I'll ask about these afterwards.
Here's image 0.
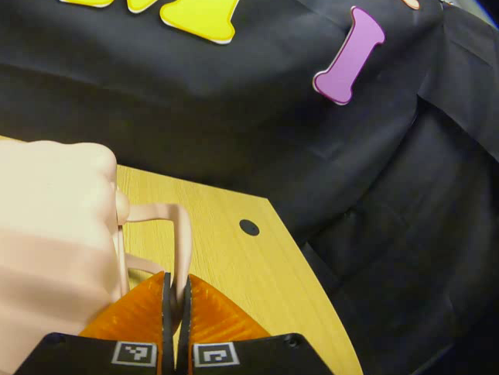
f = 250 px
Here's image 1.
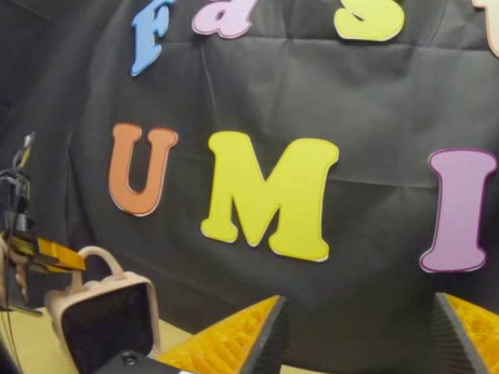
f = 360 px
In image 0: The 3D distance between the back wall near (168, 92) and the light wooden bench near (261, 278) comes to 41.9 centimeters.
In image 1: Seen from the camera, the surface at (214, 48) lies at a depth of 100.8 centimeters.
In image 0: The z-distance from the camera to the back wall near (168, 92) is 39.2 centimeters.
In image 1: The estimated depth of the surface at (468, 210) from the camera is 69.1 centimeters.
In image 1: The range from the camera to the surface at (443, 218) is 71.0 centimeters.
